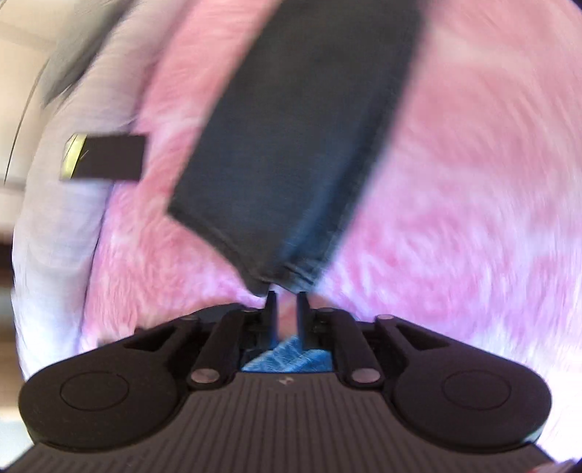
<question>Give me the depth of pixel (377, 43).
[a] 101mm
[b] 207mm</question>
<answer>b</answer>
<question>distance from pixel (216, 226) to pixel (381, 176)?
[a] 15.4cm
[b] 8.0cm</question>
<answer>a</answer>
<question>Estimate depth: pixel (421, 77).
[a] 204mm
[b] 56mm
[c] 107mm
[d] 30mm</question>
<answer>a</answer>
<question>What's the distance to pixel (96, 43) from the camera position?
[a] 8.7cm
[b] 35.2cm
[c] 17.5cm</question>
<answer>b</answer>
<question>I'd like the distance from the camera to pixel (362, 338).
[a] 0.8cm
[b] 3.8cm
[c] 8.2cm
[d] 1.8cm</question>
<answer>c</answer>
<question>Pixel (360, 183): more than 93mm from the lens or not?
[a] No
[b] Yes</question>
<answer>b</answer>
